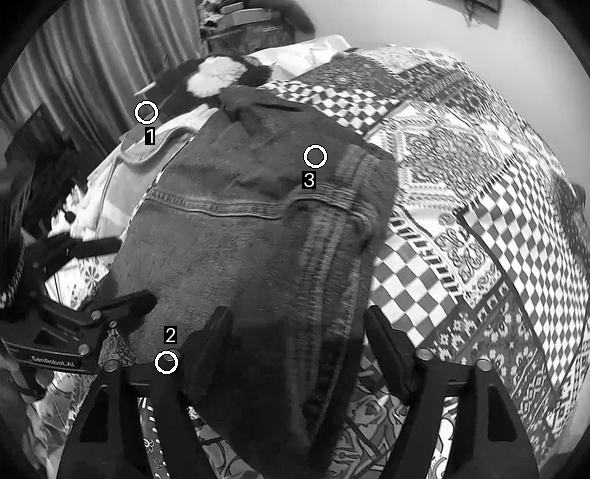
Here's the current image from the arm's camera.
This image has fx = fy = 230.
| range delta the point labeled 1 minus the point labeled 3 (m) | 0.584 |
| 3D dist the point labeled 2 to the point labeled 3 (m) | 0.130 |
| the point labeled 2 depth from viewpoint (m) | 0.065 |
